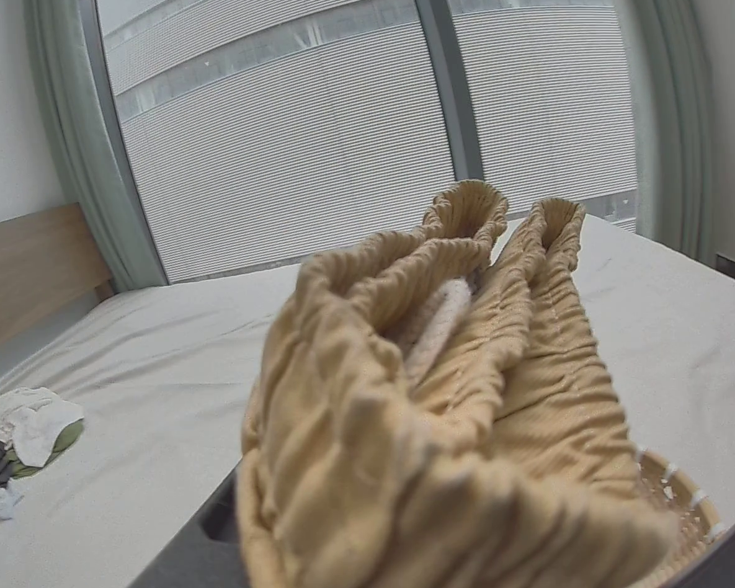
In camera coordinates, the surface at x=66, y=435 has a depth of 16.3 inches.
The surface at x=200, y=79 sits 39.2 inches from the camera.
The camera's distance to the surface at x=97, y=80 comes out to 35.5 inches.
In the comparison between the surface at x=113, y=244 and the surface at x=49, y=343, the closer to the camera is the surface at x=49, y=343.
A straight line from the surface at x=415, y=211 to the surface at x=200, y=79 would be 40.1 inches long.
